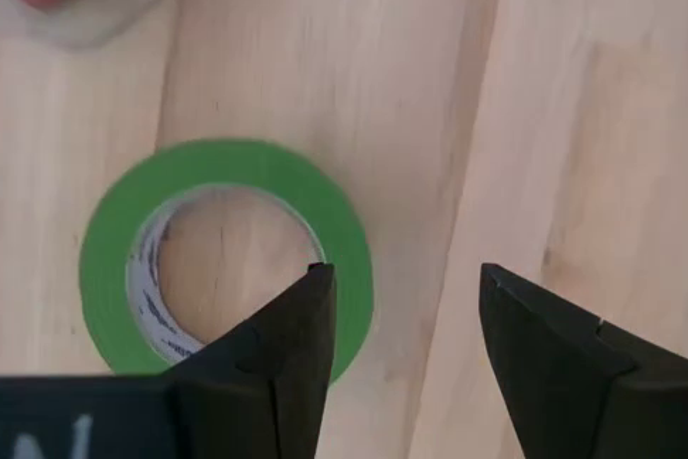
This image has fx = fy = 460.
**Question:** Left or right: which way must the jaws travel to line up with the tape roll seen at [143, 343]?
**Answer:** Left.

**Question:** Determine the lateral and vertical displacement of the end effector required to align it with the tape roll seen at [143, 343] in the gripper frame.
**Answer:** Left by 103 millimetres and down by 60 millimetres.

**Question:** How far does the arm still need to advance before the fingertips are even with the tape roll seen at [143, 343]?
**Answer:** 60 millimetres.

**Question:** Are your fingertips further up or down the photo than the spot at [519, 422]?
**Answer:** Up.

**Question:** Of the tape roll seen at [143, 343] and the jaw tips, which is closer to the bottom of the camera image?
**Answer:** The tape roll seen at [143, 343].

